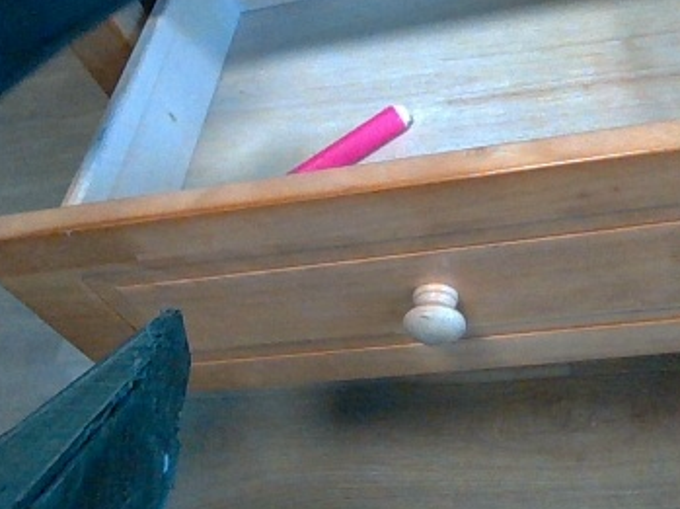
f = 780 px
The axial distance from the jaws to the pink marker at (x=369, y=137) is 30.2 cm.
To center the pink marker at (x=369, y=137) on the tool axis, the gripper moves 4.2 cm to the left and 13.7 cm down.
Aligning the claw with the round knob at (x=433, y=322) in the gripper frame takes 0.7 cm to the left and 13.9 cm down.
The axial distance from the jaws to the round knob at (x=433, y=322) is 15.5 cm.
